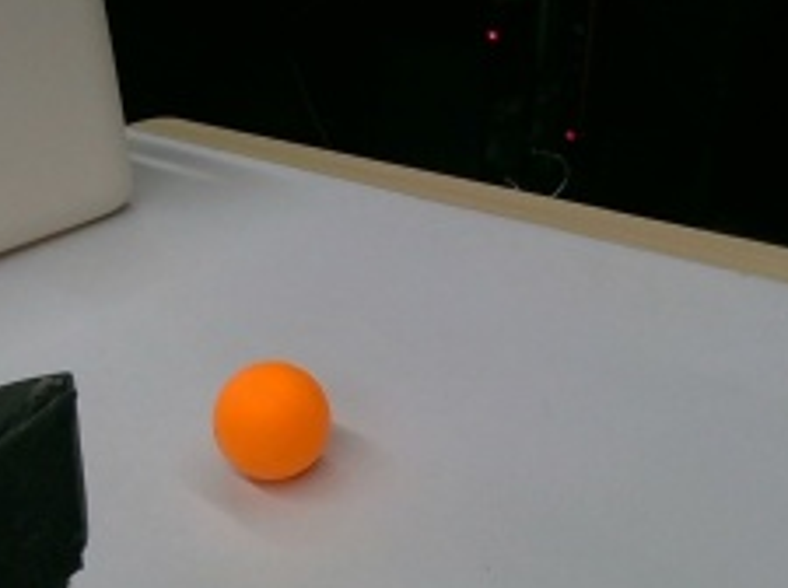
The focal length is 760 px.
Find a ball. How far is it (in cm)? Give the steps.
Pixel: (271, 425)
Opposite edges: (274, 362), (274, 481)
Size in pixels = 481 - 362 = 119 px
Real size ≈ 3.9 cm
Distance = focal length * real size / size in pixels = 760 * 3.9 / 119 = 24.9 cm
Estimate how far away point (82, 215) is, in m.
0.460
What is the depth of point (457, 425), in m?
0.282
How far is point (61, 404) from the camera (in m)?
0.083
